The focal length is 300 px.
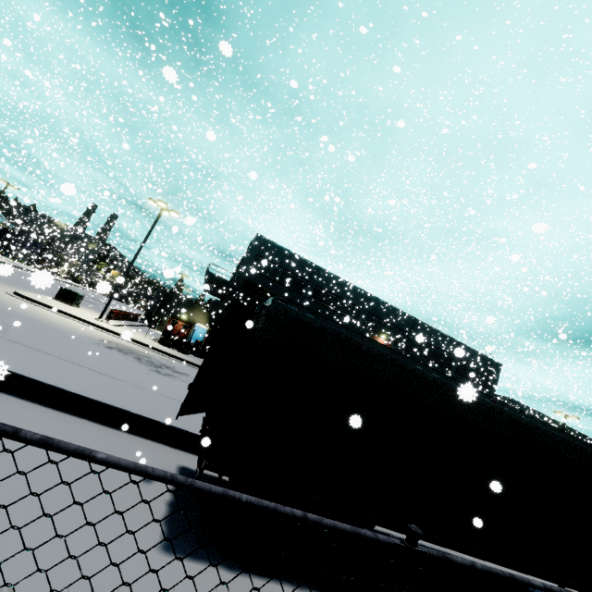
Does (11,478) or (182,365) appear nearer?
(11,478)

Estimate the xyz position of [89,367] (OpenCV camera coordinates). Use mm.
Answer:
(-6439, 2233, 9219)

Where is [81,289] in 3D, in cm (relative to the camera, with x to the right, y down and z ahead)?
(-4302, -121, 5947)

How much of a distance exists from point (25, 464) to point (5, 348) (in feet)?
16.2

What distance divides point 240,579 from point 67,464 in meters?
3.42

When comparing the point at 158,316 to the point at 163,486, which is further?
the point at 158,316

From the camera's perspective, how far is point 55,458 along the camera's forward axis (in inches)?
201

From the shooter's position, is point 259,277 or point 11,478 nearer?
point 11,478

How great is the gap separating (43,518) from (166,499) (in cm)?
191

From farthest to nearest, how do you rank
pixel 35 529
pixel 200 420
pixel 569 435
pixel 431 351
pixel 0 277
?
pixel 431 351 > pixel 0 277 > pixel 200 420 > pixel 569 435 > pixel 35 529

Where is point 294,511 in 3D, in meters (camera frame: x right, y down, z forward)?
(-0.01, 0.95, 1.31)

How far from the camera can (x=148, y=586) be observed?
11.5ft

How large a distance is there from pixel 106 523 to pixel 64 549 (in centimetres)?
72

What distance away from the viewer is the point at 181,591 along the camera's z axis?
11.9 ft

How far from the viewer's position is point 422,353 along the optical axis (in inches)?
1598

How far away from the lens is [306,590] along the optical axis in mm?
4535

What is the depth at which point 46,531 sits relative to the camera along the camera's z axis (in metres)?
3.65

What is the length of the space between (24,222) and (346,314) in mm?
69046

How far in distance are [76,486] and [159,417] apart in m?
3.04

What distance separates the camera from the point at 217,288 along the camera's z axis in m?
37.0

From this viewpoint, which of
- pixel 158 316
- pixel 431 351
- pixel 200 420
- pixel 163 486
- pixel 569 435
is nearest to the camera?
pixel 163 486

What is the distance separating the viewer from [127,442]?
671 cm

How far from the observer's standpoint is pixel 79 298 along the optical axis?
23.8 metres
